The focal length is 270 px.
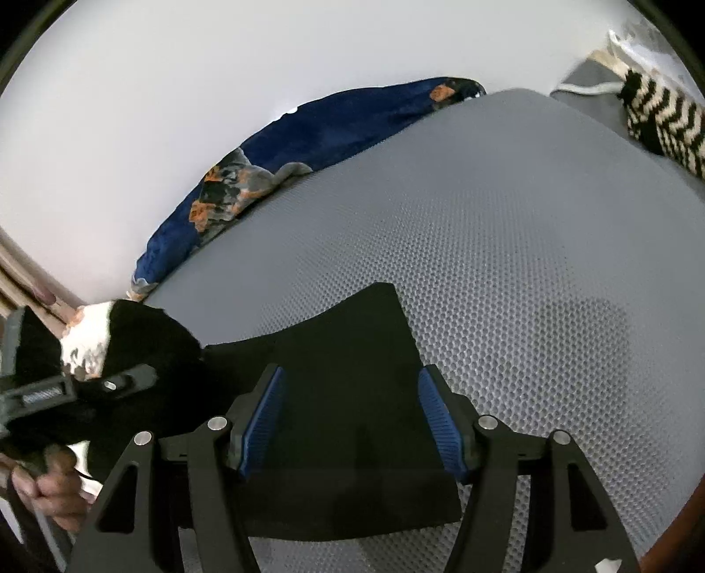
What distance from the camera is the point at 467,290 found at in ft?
0.665

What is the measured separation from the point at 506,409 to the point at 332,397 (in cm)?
12.9

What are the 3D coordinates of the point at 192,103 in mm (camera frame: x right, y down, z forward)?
(-335, -406, 380)

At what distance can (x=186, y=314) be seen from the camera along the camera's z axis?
42.7 centimetres

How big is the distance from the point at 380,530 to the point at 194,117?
69.6 cm

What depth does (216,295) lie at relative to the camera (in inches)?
15.67

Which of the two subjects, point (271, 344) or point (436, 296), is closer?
point (436, 296)

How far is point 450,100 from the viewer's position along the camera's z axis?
0.386m

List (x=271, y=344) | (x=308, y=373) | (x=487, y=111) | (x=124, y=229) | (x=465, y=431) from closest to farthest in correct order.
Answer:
(x=465, y=431) < (x=308, y=373) < (x=271, y=344) < (x=487, y=111) < (x=124, y=229)

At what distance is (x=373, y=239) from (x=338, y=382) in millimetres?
154

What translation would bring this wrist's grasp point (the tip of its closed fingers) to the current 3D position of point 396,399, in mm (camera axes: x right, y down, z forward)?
(29, 34, 52)

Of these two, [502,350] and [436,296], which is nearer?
[502,350]

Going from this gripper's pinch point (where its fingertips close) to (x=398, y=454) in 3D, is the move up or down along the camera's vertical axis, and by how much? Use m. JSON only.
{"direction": "down", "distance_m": 0.066}

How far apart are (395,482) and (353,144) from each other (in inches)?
18.59

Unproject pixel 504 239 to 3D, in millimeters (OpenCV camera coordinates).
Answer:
(131, -51, 208)

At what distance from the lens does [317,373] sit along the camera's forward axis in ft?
0.736

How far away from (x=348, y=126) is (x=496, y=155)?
0.857ft

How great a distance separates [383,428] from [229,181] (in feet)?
1.659

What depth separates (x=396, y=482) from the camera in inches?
5.72

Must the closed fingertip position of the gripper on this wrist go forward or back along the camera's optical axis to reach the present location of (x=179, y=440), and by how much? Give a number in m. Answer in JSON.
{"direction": "back", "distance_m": 0.061}

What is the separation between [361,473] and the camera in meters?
0.159

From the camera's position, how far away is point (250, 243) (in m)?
0.431

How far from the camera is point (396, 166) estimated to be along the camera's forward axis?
34.7 cm

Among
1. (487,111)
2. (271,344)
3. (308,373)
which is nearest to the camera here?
(308,373)

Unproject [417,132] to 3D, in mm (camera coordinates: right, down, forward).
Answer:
(105, -275, 381)

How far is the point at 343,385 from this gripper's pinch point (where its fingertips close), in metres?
0.084

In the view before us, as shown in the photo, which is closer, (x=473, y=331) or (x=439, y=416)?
(x=439, y=416)
